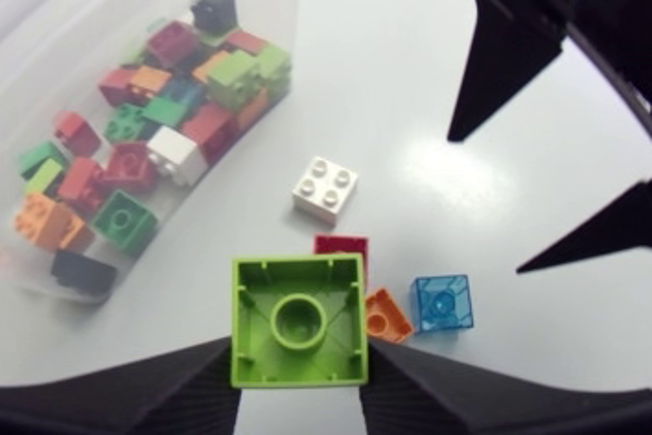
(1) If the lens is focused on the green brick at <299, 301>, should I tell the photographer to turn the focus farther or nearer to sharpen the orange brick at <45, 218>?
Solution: farther
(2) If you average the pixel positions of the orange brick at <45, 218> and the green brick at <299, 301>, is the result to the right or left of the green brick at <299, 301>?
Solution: left
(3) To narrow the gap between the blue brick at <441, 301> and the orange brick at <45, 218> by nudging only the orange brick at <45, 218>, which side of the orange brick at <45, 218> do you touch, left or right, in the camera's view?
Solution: left
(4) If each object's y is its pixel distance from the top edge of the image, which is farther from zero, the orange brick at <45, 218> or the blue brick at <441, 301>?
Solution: the blue brick
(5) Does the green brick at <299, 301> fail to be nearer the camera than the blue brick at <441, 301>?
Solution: no
